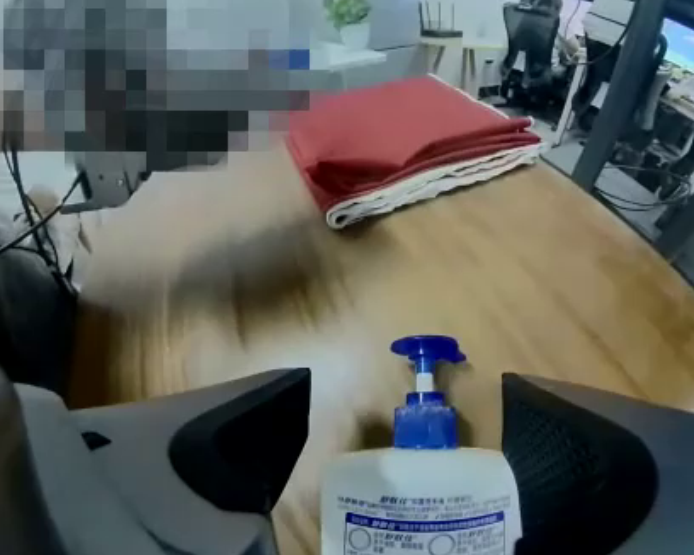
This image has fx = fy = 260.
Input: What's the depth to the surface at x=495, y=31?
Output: 1.346 meters
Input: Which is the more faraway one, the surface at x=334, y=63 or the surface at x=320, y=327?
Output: the surface at x=334, y=63
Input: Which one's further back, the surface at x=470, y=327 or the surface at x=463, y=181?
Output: the surface at x=463, y=181
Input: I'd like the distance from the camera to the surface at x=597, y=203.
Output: 0.201 meters
